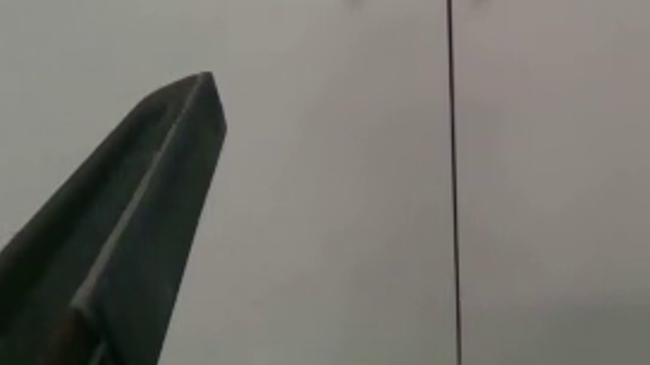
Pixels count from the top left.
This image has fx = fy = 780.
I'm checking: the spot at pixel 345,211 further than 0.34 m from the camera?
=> yep
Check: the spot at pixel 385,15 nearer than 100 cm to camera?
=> yep
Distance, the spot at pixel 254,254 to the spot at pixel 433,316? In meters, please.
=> 0.168 m
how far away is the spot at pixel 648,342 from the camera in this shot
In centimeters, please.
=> 68.2 cm
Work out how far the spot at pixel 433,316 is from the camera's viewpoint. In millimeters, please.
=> 694 mm
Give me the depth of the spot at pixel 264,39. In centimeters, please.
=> 53.9 cm
